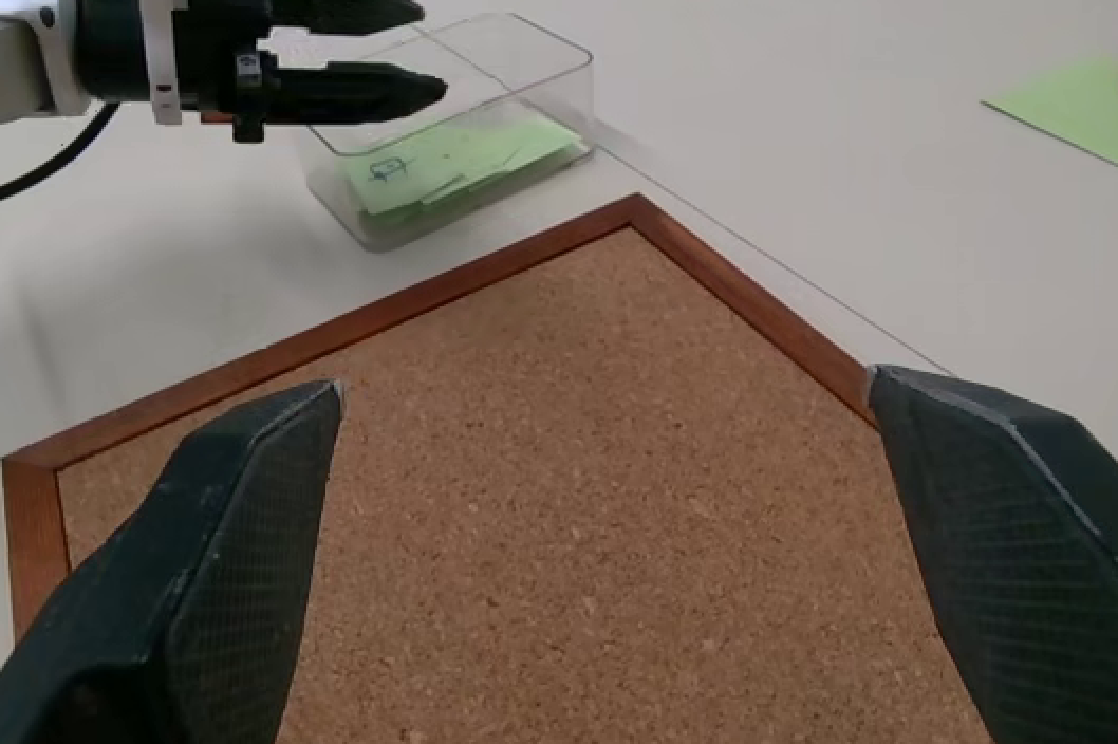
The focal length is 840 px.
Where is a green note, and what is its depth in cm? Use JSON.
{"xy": [463, 155], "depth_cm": 41.5}
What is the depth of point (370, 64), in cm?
36.9
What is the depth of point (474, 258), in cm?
39.4
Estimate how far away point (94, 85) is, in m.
0.327
